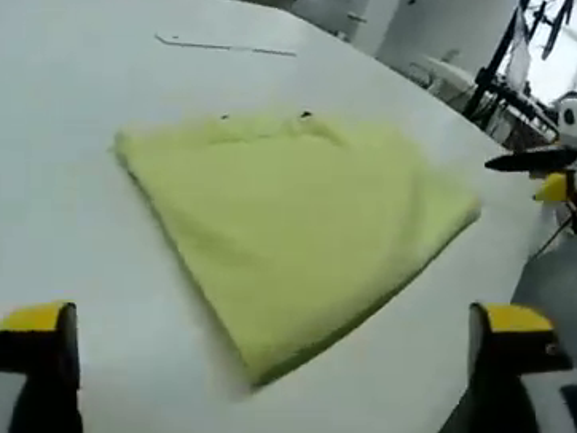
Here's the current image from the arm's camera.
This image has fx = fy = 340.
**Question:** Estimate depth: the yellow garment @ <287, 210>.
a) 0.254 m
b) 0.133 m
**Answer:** a) 0.254 m

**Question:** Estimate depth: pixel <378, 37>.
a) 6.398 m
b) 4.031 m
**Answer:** b) 4.031 m

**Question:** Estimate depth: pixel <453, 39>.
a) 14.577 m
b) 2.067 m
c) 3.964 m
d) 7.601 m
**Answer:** c) 3.964 m

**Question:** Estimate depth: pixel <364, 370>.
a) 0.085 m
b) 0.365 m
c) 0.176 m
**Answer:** c) 0.176 m

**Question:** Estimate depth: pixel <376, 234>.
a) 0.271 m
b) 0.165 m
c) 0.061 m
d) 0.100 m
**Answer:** a) 0.271 m

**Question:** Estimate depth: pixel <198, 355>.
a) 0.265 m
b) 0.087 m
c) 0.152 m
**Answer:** c) 0.152 m

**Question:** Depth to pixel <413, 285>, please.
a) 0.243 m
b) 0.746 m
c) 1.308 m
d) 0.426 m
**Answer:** a) 0.243 m

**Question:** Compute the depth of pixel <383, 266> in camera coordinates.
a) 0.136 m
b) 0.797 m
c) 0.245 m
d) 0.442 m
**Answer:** c) 0.245 m

